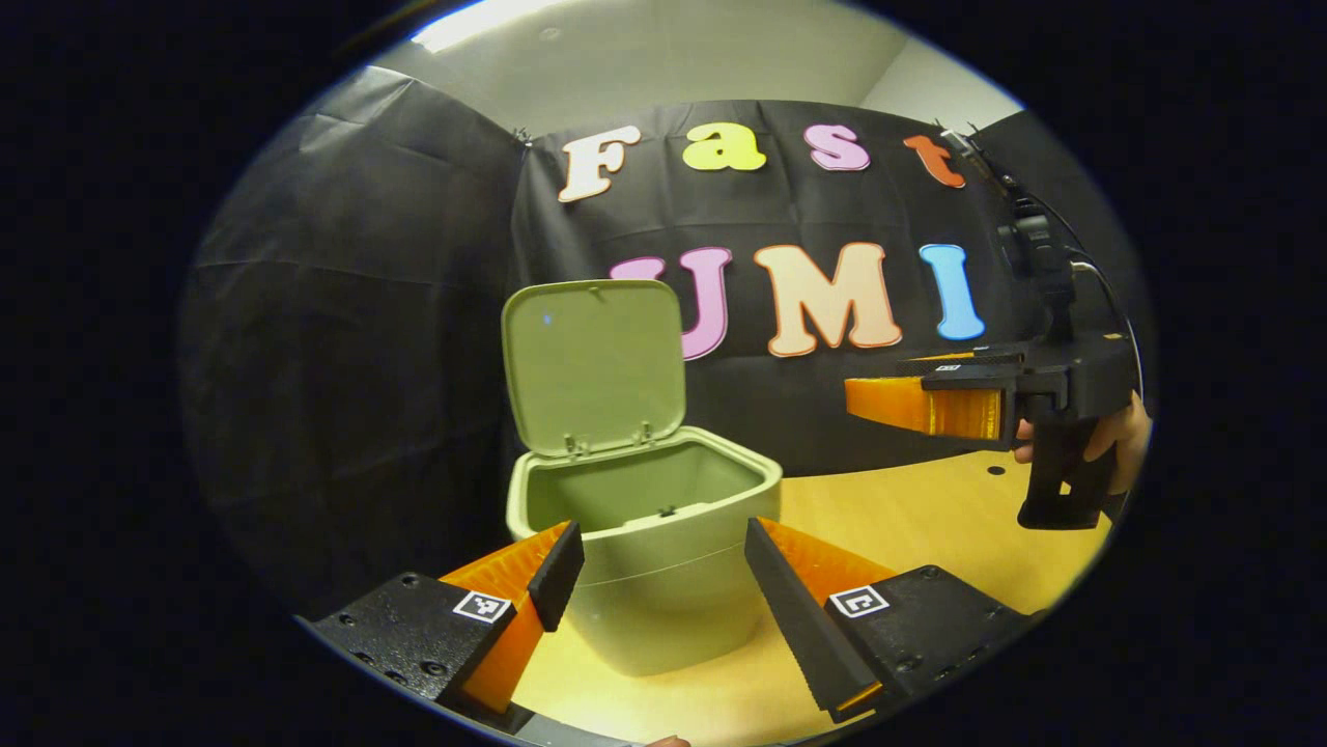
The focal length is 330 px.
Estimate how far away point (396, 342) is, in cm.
48.1
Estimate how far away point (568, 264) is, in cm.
81.7
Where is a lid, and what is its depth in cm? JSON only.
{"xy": [592, 330], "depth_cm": 32.5}
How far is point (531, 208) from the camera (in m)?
0.826
